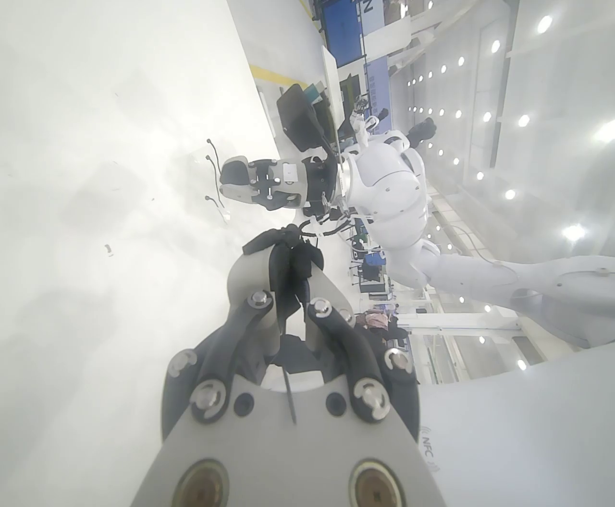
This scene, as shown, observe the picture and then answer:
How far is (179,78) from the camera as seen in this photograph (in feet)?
1.05

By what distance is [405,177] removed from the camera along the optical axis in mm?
297

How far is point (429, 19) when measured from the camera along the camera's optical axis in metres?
4.66

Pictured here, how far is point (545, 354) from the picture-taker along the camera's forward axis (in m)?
3.29

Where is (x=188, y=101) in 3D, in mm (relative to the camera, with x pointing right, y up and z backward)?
(-165, 232, -330)

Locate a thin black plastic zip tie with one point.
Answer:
(290, 399)

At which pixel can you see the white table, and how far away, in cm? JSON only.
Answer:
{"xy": [95, 143], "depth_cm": 20.9}

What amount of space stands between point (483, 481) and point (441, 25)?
7.43 metres

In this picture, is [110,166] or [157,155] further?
[157,155]

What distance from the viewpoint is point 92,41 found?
0.22 meters

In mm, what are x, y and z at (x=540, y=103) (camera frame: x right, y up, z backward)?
(3896, 2352, -3402)

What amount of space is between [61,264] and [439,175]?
6757 millimetres

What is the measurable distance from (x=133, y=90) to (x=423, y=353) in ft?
18.05

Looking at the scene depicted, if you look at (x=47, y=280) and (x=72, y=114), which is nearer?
(x=47, y=280)

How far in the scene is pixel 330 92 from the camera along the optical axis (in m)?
1.79

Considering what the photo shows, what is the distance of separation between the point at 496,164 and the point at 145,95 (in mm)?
6035

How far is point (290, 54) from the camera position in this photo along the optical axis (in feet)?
9.56

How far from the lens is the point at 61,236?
17.8 cm
